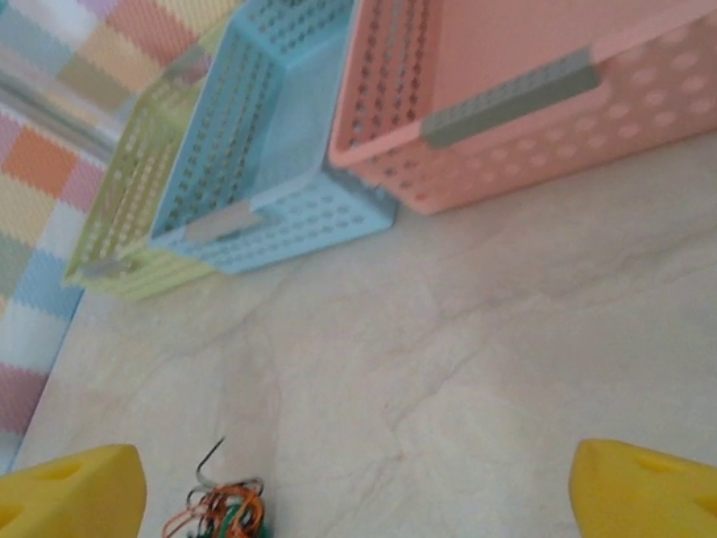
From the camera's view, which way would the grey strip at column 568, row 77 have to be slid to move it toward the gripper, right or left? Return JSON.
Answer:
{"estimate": "left"}
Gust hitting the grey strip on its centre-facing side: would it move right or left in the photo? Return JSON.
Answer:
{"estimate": "right"}
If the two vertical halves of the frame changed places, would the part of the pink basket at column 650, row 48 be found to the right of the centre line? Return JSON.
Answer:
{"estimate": "no"}
